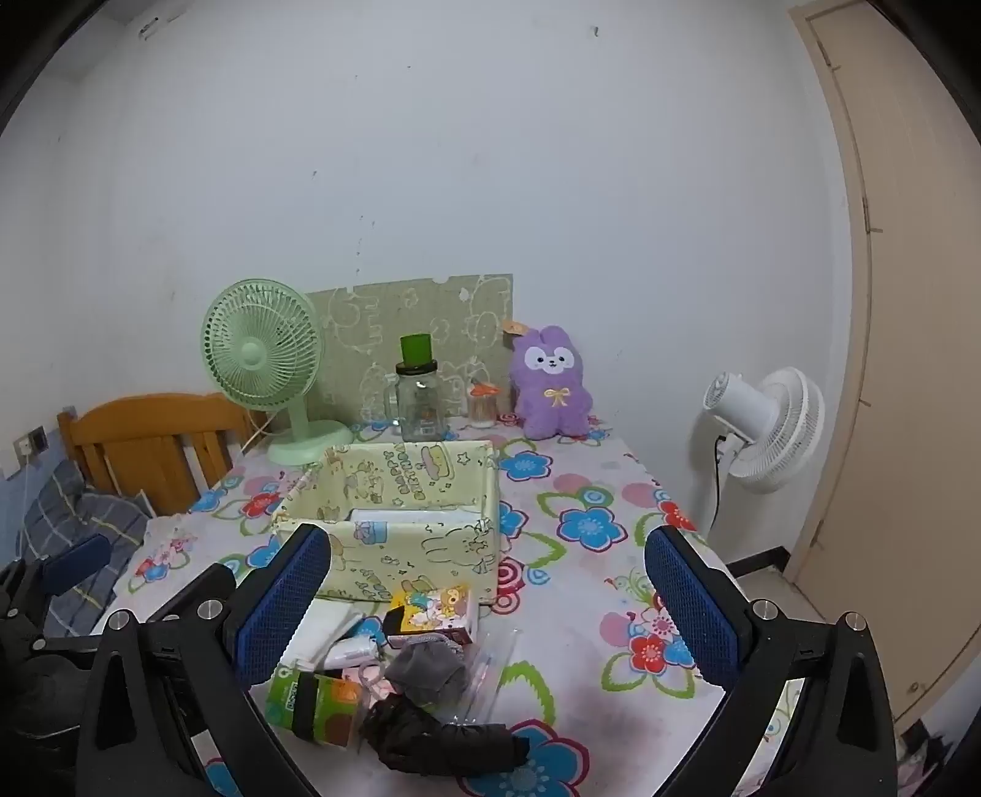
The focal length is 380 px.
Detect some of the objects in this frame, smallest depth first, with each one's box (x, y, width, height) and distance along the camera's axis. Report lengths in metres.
green box: [264, 665, 99, 82], 0.185 m
gray cloth: [384, 636, 82, 69], 0.201 m
clear plastic pouch: [426, 627, 95, 98], 0.241 m
yellow cartoon box: [382, 584, 96, 65], 0.269 m
yellow cartoon box: [273, 441, 227, 163], 0.424 m
green desk fan: [201, 279, 152, 186], 0.477 m
white fan: [699, 367, 126, 166], 0.601 m
glass jar: [386, 362, 61, 80], 0.618 m
purple plush toy: [510, 326, 82, 114], 0.648 m

